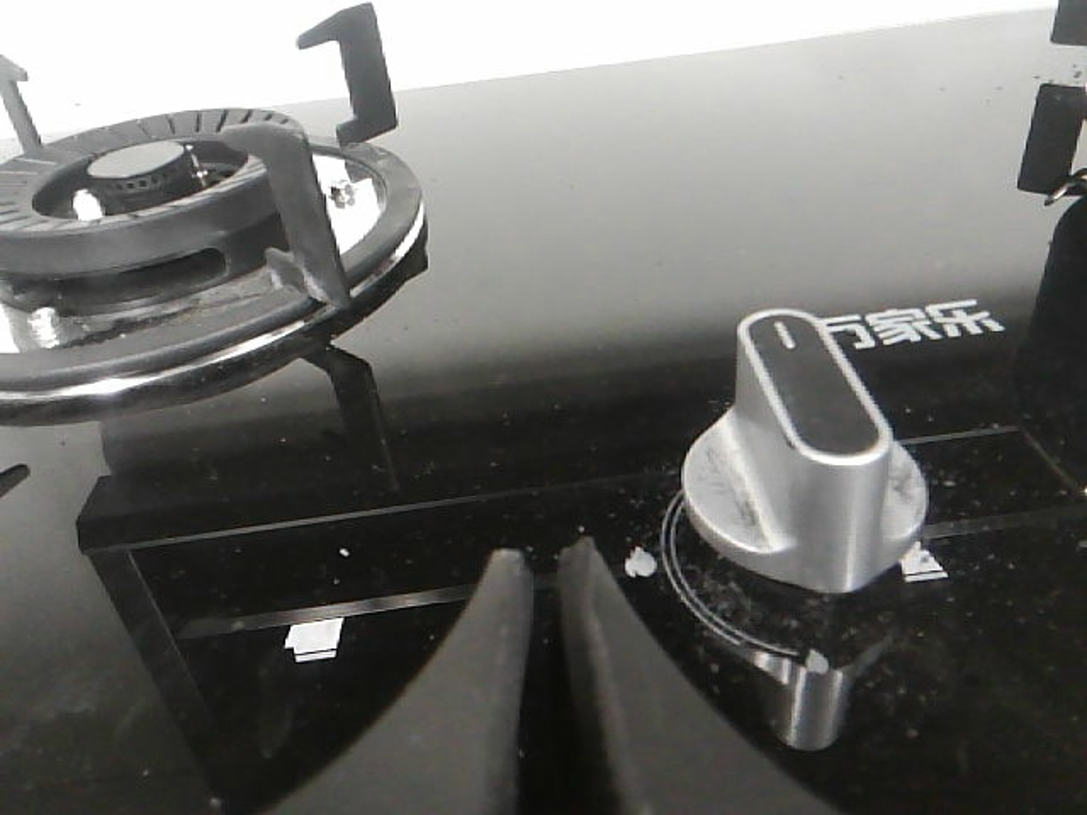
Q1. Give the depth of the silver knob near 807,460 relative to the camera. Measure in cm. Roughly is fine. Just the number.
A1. 13

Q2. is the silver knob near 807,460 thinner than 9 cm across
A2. yes

